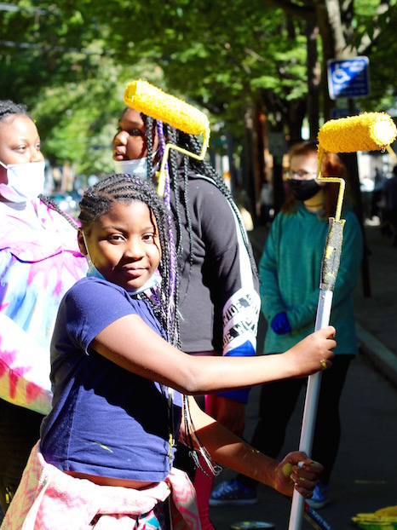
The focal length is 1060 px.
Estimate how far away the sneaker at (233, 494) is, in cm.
615.6
